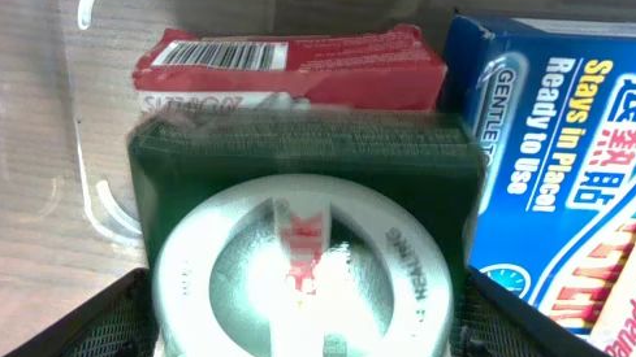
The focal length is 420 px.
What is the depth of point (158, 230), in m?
0.08
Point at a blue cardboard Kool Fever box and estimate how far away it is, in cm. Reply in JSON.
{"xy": [578, 92], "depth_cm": 9.3}
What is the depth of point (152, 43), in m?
0.13
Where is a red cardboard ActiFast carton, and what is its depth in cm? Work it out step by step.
Location: (375, 72)
Opposite edges: (135, 68), (445, 67)
Size in pixels = sqrt((445 - 135)^2 + (68 - 67)^2) = 310 px
Actual size: about 6.7 cm
Depth = focal length * actual size / size in pixels = 420 * 6.7 / 310 = 9.1 cm
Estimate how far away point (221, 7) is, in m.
0.12
